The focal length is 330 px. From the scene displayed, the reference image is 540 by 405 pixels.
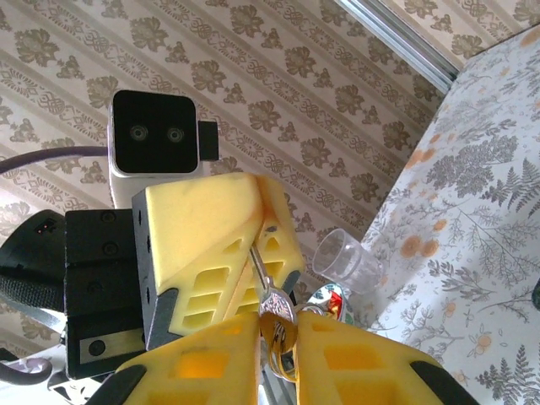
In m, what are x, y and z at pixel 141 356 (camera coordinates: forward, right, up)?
(0.068, -0.027, -0.032)

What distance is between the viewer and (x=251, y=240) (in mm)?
92

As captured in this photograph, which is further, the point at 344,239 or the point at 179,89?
the point at 179,89

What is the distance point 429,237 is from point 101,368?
46.2cm

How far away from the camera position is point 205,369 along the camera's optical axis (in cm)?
7.3

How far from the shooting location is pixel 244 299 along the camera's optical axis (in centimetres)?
11.3

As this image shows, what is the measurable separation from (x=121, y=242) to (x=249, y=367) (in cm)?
10.0

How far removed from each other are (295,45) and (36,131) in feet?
1.746

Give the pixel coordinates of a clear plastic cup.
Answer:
(346, 256)

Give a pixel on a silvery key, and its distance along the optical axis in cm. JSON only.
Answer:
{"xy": [272, 312], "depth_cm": 8.8}

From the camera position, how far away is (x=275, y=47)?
2.256 feet

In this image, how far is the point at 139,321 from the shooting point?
0.141 meters

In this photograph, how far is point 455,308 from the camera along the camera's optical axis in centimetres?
37.6

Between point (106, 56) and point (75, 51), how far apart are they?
5.5 cm

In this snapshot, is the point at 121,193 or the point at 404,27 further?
the point at 404,27

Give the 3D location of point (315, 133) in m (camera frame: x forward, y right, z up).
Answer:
(0.712, 0.094, 0.148)

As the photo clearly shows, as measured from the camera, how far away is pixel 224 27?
66.4cm

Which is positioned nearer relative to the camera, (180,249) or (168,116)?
(180,249)

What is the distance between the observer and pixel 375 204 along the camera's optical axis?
2.444 ft
